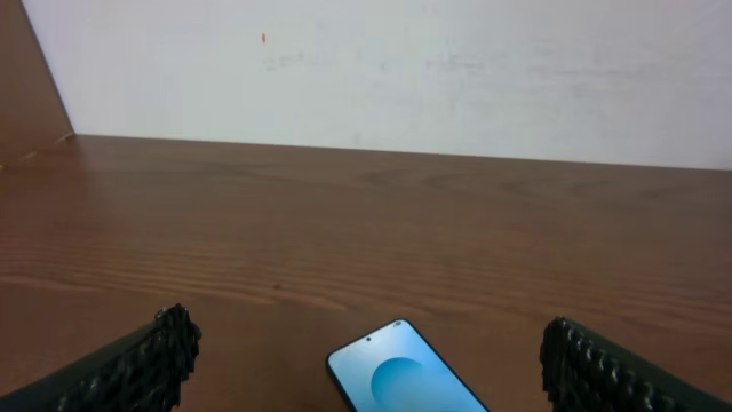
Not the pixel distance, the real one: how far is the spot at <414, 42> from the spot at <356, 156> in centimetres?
18.8
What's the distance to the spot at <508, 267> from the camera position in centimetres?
37.7
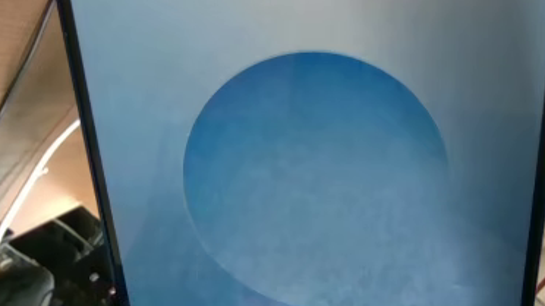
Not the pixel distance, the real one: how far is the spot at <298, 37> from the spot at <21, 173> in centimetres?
60.7
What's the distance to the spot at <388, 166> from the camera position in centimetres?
7.7
